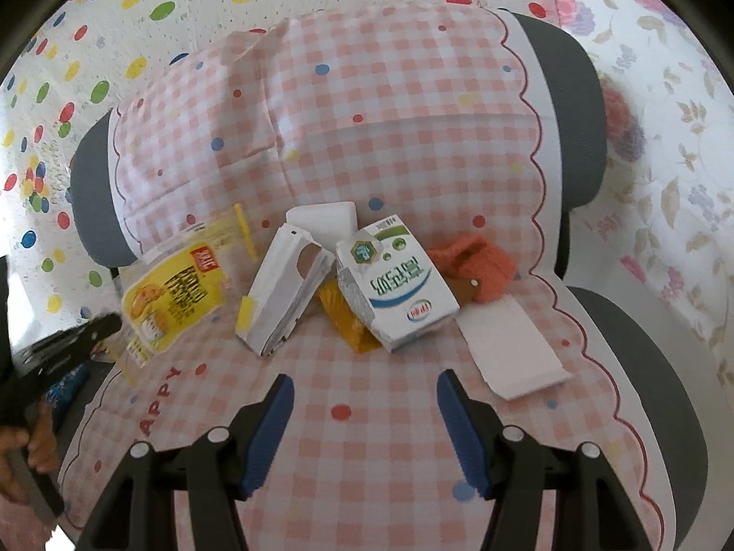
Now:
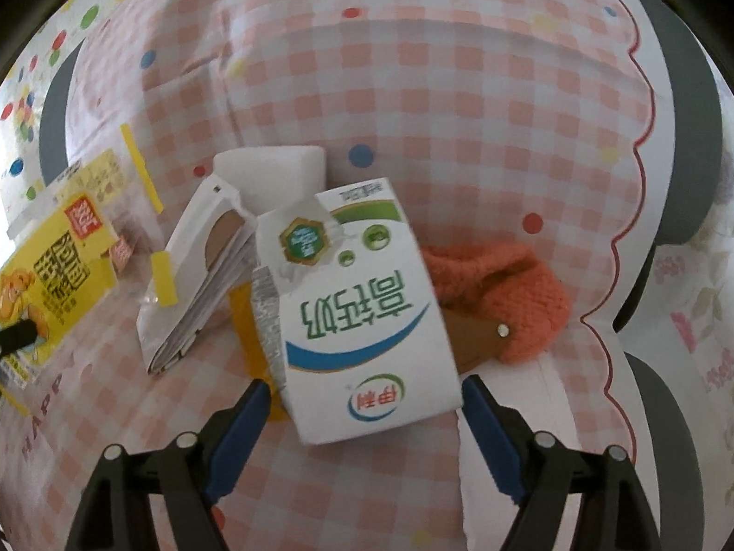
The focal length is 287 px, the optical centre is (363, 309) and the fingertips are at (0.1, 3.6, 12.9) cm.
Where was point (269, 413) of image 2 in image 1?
[359, 349]
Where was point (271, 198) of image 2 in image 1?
[330, 234]
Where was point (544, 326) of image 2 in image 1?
[500, 278]
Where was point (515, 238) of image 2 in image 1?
[470, 232]
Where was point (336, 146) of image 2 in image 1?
[360, 200]
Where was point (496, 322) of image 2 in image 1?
[469, 279]
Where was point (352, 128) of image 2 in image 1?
[369, 189]
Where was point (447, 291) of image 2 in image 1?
[438, 268]
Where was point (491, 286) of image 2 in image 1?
[462, 262]
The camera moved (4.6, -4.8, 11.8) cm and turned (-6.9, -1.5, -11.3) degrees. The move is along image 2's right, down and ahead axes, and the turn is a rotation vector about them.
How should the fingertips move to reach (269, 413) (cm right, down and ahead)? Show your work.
In image 1: (359, 349)
Lens distortion: too large to triangulate
Depth ≈ 13.2 cm
Right of the camera ≈ -4.8 cm
Down from the camera ≈ 5.3 cm
Offset = (right, down, depth) - fingertips = (-4.8, 5.3, 13.2) - (0.1, 3.6, 12.9) = (-4.9, 1.7, 0.3) cm
Between the fingers? maybe
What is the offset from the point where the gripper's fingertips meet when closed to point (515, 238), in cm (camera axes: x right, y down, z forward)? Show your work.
In image 1: (470, 232)
Lens distortion: too large to triangulate
Depth ≈ 16.7 cm
Right of the camera ≈ 10.0 cm
Down from the camera ≈ -4.7 cm
Offset = (right, down, depth) - fingertips = (10.0, -4.7, 16.7) - (0.1, 3.6, 12.9) = (9.9, -8.3, 3.8) cm
Between the fingers? no
